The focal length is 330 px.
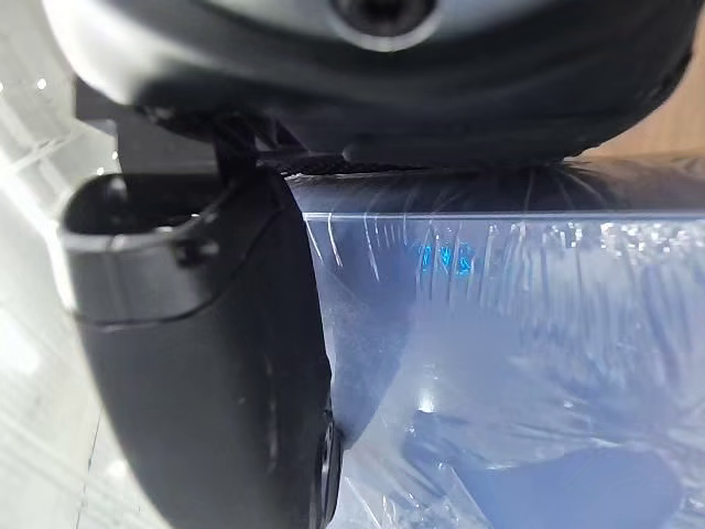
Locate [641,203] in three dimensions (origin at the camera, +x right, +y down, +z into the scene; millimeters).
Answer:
(69, -16, 81)

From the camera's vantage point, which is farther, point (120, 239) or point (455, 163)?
point (455, 163)

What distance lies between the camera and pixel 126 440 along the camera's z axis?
61 millimetres

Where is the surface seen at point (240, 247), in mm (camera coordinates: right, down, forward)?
(-20, -4, 56)

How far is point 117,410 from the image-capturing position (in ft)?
0.192

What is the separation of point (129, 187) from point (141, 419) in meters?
0.040

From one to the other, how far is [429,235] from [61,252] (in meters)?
0.086

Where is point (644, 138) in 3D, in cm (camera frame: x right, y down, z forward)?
(10.6, -4.9, 12.3)

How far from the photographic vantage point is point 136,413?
0.058 metres

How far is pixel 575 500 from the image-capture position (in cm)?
13.1

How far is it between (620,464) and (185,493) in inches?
5.74

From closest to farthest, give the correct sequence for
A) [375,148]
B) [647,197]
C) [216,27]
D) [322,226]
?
[216,27]
[375,148]
[647,197]
[322,226]

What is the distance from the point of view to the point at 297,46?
4.0 cm

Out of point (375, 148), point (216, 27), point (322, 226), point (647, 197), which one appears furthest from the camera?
point (322, 226)

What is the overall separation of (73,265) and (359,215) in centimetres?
7.5

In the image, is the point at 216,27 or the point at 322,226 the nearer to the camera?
the point at 216,27

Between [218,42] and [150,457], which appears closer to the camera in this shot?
[218,42]

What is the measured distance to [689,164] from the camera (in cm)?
9.7

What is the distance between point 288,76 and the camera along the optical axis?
1.68 inches

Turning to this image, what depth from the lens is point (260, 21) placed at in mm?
39

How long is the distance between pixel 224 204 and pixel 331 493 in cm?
11.3

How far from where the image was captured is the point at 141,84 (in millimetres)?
47

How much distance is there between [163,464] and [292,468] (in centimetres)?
2.8
